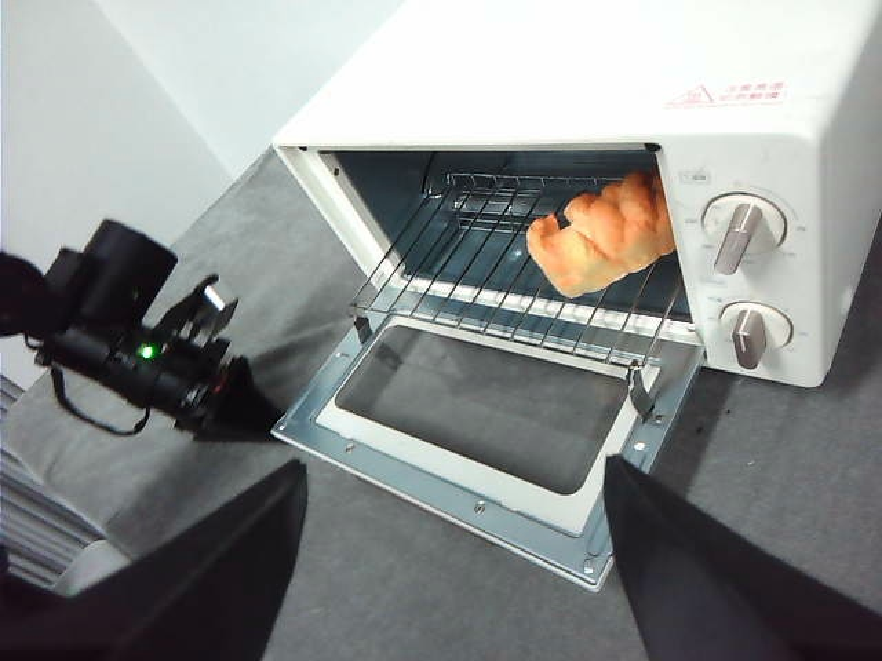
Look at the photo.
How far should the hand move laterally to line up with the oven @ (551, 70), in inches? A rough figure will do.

2 right

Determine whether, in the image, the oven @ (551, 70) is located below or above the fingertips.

above

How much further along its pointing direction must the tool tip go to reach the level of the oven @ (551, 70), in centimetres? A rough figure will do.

27

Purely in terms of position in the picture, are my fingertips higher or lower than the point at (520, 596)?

higher

